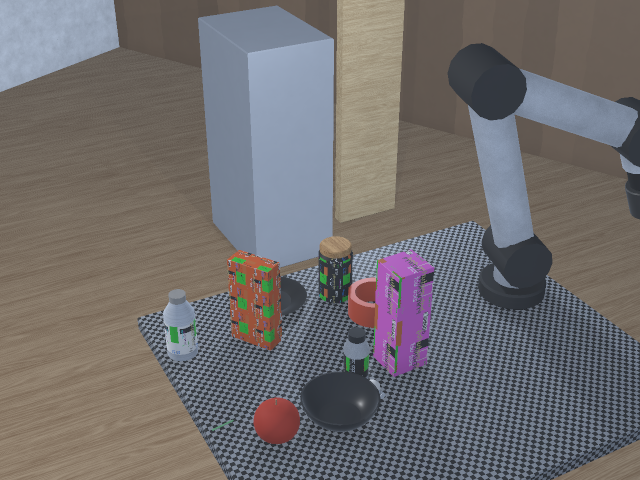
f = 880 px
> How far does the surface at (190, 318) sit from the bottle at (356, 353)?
about 30 centimetres
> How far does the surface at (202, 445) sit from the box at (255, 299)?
about 101 centimetres
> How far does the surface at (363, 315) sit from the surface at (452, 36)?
about 262 centimetres
